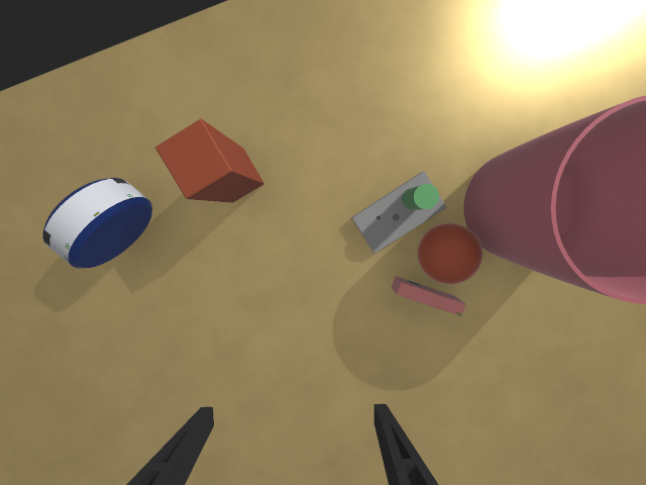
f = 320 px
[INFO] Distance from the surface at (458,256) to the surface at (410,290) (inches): 2.2
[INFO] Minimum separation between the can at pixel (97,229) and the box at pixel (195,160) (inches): 2.3
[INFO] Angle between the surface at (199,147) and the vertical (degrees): 90
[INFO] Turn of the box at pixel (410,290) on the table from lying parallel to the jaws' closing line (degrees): 19
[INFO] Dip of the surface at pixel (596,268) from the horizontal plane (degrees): 88
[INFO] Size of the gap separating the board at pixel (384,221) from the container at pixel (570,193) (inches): 0.8
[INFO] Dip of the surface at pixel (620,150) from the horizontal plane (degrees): 88
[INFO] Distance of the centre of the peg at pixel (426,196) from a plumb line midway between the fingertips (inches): 4.6
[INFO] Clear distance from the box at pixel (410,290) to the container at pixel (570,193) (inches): 2.1
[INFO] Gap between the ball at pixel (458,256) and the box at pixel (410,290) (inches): 0.4
